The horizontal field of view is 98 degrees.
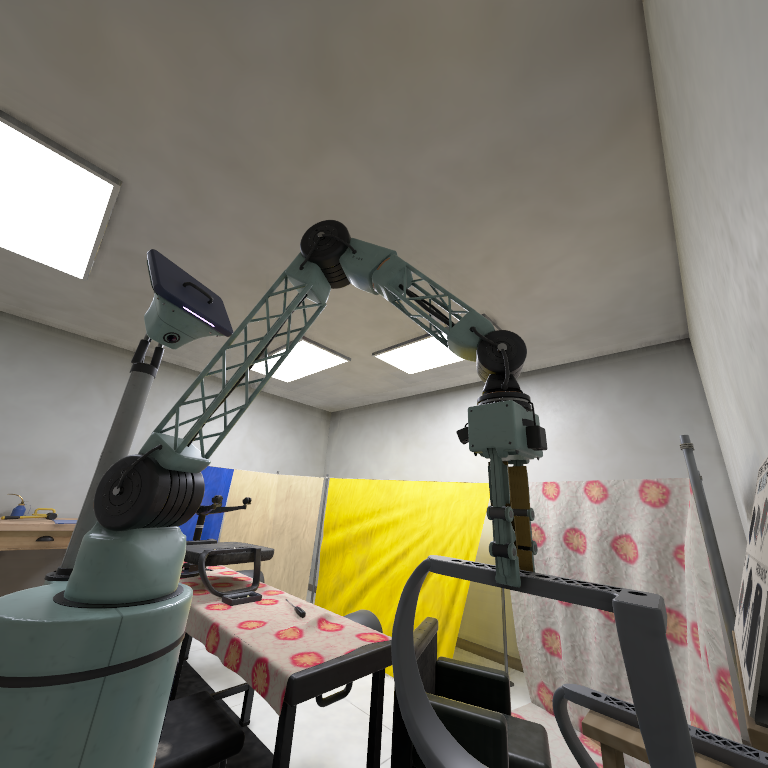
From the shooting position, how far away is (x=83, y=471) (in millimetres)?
3185

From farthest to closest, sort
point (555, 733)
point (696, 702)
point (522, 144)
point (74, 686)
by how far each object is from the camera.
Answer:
point (555, 733) → point (696, 702) → point (522, 144) → point (74, 686)

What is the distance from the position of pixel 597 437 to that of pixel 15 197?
163.89 inches

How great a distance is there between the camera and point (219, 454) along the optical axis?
412.1cm

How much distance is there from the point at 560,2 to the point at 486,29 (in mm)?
206

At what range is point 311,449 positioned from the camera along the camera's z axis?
5121mm

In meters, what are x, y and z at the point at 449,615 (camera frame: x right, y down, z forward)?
(0.498, 1.761, 2.507)

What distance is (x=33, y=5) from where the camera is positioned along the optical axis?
41.18 inches

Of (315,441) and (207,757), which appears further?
(315,441)

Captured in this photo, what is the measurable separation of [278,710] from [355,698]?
5.031ft

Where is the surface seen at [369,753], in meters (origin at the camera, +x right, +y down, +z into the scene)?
(-0.056, 1.432, 1.277)

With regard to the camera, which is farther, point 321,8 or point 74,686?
point 321,8

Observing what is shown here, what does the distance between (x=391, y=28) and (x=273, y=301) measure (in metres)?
1.80

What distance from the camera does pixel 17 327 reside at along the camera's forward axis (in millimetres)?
3041

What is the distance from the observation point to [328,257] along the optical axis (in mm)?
729

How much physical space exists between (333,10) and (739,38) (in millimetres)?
1120

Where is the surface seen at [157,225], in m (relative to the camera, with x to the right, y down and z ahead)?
(-1.295, -0.906, 1.884)

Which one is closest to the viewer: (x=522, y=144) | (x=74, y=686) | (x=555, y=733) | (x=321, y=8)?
(x=74, y=686)

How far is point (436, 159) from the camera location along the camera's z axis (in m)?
1.42

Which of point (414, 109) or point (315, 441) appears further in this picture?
point (315, 441)

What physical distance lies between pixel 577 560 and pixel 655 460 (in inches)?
40.35

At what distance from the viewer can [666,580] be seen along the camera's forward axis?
1.75 metres

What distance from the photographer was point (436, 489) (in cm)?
320.3
